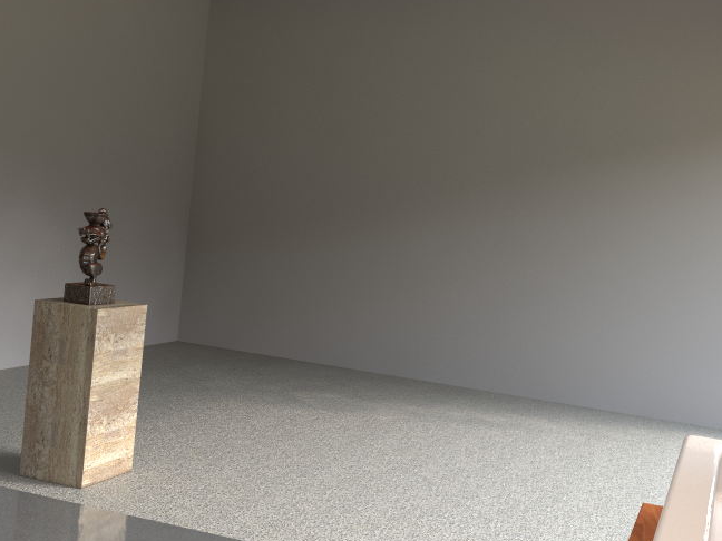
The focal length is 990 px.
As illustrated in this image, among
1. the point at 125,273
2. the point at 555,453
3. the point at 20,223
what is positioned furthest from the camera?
the point at 125,273

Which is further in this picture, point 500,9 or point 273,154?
point 273,154

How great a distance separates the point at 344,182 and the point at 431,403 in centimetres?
189

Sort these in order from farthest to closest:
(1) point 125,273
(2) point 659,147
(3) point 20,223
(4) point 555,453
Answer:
(1) point 125,273
(2) point 659,147
(3) point 20,223
(4) point 555,453

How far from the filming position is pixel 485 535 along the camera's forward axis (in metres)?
3.74

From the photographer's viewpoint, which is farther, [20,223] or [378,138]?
[378,138]

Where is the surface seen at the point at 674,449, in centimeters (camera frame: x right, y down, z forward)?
(181, 103, 557)

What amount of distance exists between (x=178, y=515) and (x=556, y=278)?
372 cm

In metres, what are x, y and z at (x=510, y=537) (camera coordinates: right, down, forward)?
(0.57, 1.02, 3.75)

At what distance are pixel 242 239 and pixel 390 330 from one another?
1359 mm

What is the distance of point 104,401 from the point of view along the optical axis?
13.0 ft

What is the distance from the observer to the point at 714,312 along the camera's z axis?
631 cm

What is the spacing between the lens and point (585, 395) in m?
6.64

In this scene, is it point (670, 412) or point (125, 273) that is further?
point (125, 273)

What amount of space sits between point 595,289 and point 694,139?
119 centimetres

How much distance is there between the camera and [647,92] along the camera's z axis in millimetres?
6441

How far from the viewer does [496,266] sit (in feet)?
22.5

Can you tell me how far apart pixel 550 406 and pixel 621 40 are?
8.20 ft

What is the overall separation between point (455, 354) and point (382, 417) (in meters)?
1.43

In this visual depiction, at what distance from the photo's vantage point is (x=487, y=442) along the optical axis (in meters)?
5.31

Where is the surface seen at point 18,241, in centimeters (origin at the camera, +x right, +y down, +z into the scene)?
(-202, -17, 602)

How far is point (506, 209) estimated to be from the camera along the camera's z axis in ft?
22.4

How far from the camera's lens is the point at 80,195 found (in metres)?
6.50
